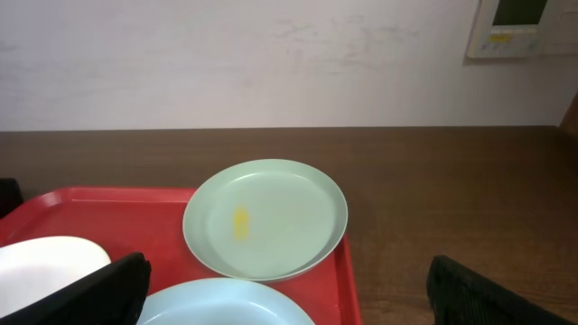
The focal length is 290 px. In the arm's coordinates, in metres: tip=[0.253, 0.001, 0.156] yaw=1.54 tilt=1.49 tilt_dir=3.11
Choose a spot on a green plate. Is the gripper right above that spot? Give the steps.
Green plate: pixel (265, 219)
Going straight down, the gripper lands: below the image
Gap right in the image ≈ -0.029 m
Gap up in the image ≈ 0.205 m
Image right, in the arm's axes = (cos(yaw), sin(yaw)) = (cos(1.54), sin(1.54)) = (0.031, 1.000)
Image up, in the arm's axes = (-sin(yaw), cos(yaw)) = (-1.000, 0.031)
Move = gap right × image right + gap up × image up = -0.029 × (0.031, 1.000) + 0.205 × (-1.000, 0.031) = (-0.206, -0.023) m
Target = tip + move = (0.253, 0.001) + (-0.206, -0.023) = (0.047, -0.022) m
Length of the move = √((-0.206)² + (-0.023)²) = 0.207 m
Lined up (within 0.02 m)? 0.207 ≥ 0.02, so no
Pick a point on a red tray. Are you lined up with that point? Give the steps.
Red tray: pixel (127, 218)
Going straight down, the gripper lands: below the image
Gap right in the image ≈ -0.209 m
Gap up in the image ≈ 0.222 m
Image right, in the arm's axes = (cos(yaw), sin(yaw)) = (cos(1.54), sin(1.54)) = (0.031, 1.000)
Image up, in the arm's axes = (-sin(yaw), cos(yaw)) = (-1.000, 0.031)
Move = gap right × image right + gap up × image up = -0.209 × (0.031, 1.000) + 0.222 × (-1.000, 0.031) = (-0.228, -0.202) m
Target = tip + move = (0.253, 0.001) + (-0.228, -0.202) = (0.025, -0.201) m
Length of the move = √((-0.228)² + (-0.202)²) = 0.305 m
Lined up (within 0.02 m)? 0.305 ≥ 0.02, so no
